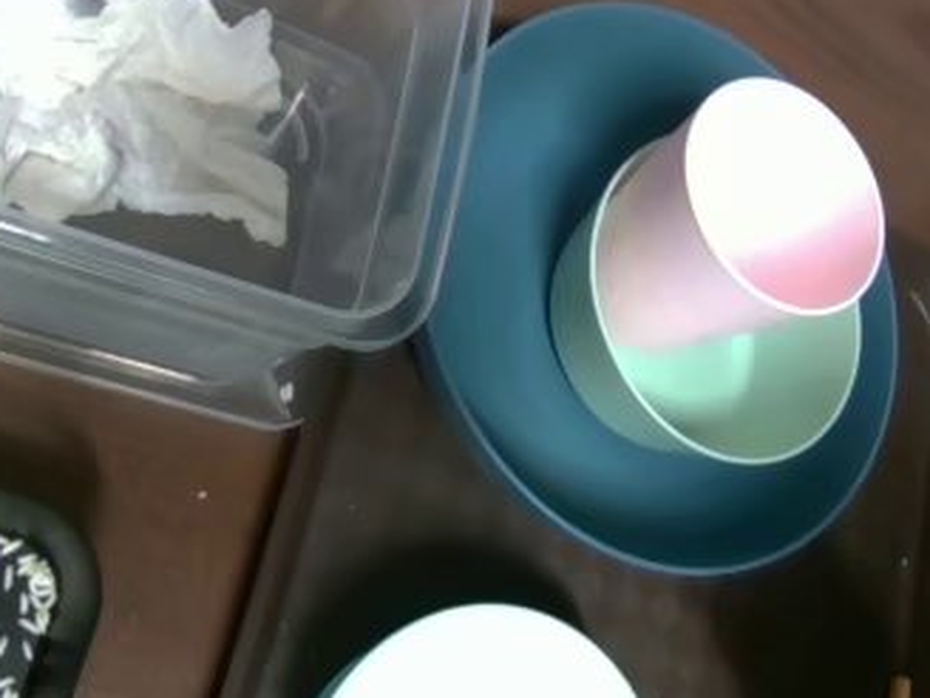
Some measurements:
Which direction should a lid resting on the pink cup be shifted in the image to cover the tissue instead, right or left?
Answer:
Left
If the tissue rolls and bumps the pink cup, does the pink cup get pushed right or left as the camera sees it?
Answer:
Right
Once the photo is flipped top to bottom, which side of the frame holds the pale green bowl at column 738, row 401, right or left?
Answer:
Right
